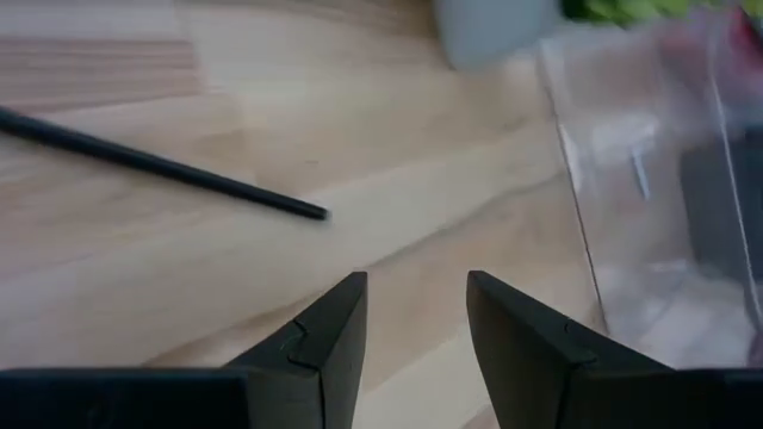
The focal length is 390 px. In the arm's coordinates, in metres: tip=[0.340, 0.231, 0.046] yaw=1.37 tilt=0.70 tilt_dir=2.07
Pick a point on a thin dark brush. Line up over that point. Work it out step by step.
Thin dark brush: pixel (167, 163)
Where the gripper would land: (333, 275)
Gap right in the picture ≈ -0.062 m
Gap up in the picture ≈ 0.038 m
Picture right, in the arm's axes = (cos(yaw), sin(yaw)) = (cos(1.37), sin(1.37)) = (0.199, 0.980)
Picture up, in the arm's axes = (-sin(yaw), cos(yaw)) = (-0.980, 0.199)
Move = gap right · picture right + gap up · picture up = -0.062 · (0.199, 0.980) + 0.038 · (-0.980, 0.199) = (-0.050, -0.053) m
Goal = tip + move = (0.340, 0.231) + (-0.050, -0.053) = (0.290, 0.178) m
Length of the move = √((-0.050)² + (-0.053)²) = 0.073 m
Lined up before moving (within 0.02 m)? 0.073 ≥ 0.02, so no
